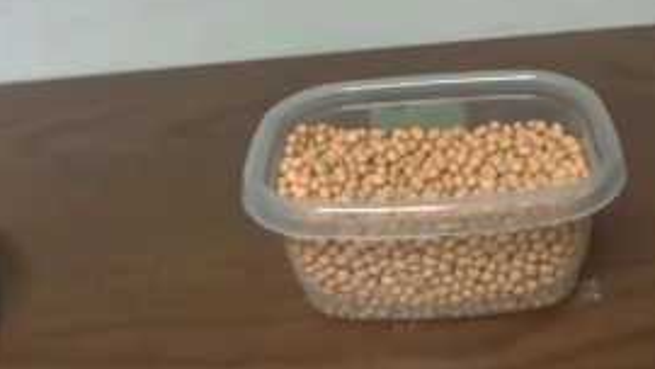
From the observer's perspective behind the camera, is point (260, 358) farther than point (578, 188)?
Yes

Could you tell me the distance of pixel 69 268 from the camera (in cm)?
42.3

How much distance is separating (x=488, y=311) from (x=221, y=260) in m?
0.143

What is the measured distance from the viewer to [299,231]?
1.023 feet

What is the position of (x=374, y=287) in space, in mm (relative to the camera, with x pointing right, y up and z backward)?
(21, -44, -334)

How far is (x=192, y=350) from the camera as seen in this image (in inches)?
14.03

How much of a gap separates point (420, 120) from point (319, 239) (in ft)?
0.333

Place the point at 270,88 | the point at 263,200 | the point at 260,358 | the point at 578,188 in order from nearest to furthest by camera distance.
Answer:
the point at 578,188, the point at 263,200, the point at 260,358, the point at 270,88

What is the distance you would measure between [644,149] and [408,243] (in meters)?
0.204

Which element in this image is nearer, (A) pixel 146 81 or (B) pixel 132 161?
(B) pixel 132 161

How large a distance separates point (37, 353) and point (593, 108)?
27.7 centimetres

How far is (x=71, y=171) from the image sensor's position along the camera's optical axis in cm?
51.2

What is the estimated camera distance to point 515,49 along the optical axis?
0.581 meters

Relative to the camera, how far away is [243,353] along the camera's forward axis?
35.0 centimetres

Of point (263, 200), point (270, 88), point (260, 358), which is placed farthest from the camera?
point (270, 88)

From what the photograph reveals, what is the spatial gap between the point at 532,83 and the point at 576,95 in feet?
0.079

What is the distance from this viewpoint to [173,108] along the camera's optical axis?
1.867 ft

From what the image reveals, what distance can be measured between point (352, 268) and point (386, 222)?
0.037 meters

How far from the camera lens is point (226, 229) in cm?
43.3

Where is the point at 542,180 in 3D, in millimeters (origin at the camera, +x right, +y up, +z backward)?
(94, 2, -336)

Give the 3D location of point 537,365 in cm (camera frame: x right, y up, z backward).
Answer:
(8.7, -7.4, -31.7)

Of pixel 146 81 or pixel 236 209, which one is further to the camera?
pixel 146 81

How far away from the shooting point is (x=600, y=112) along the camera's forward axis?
0.349 m
